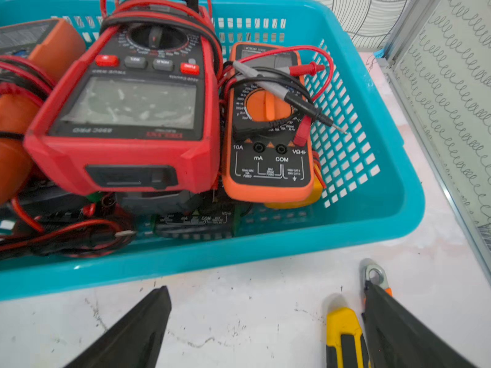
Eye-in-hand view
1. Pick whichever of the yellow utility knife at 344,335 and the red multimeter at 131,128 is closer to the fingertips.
red multimeter
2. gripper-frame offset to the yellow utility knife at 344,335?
6.9 cm right, 10.0 cm down, 4.1 cm forward
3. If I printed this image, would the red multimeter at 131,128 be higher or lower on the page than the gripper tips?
higher
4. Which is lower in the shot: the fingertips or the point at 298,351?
the point at 298,351
